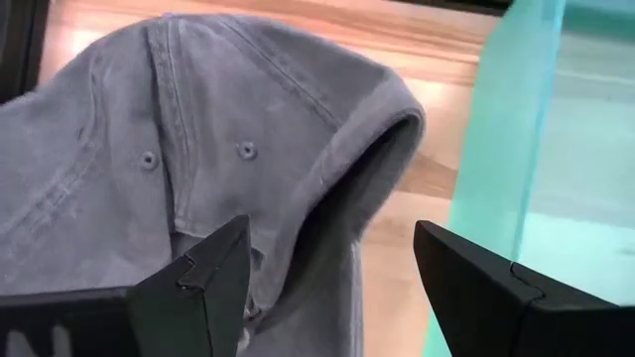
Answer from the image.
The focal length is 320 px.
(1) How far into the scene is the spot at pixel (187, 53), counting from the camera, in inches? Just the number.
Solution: 5.6
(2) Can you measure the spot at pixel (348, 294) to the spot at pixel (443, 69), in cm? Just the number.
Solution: 12.5
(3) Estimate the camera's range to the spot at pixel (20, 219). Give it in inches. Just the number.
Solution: 5.7
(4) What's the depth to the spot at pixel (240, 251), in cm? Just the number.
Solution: 8.6
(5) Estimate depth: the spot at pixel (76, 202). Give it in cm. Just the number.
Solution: 14.7
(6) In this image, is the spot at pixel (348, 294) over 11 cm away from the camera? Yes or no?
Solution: yes
